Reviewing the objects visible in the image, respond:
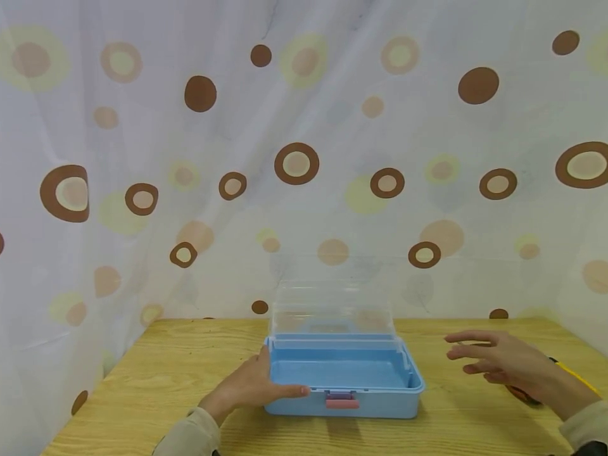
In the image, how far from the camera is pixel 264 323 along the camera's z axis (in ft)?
2.586

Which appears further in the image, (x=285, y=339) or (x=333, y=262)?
(x=333, y=262)

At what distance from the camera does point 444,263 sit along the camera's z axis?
0.767m

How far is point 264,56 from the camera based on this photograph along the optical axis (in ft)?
2.051

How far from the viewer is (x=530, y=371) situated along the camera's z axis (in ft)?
1.393

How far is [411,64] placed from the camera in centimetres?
64.7

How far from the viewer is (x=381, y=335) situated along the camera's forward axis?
2.040ft

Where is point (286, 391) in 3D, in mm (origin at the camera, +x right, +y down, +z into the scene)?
(-27, 271, 468)

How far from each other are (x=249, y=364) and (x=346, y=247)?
376 mm

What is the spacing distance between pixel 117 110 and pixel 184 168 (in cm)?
16.9

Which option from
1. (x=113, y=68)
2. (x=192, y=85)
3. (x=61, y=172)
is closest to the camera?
(x=61, y=172)

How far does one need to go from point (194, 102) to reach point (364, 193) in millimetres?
418

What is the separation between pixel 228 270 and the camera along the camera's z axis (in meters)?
0.776

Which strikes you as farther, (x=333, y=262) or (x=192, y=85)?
(x=333, y=262)

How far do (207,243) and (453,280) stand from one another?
60.0 centimetres

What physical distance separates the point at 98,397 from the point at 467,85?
97.5 cm

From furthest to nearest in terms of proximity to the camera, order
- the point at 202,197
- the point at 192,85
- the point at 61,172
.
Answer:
the point at 202,197 → the point at 192,85 → the point at 61,172

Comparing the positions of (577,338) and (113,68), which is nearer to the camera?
(113,68)

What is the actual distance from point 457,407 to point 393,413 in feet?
0.363

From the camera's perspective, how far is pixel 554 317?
2.624 feet

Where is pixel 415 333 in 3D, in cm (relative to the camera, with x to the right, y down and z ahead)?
(25.3, 26.9, 74.0)

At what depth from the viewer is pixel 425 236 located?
0.751 metres

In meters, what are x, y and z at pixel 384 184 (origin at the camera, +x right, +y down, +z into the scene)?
(0.178, -0.106, 0.712)
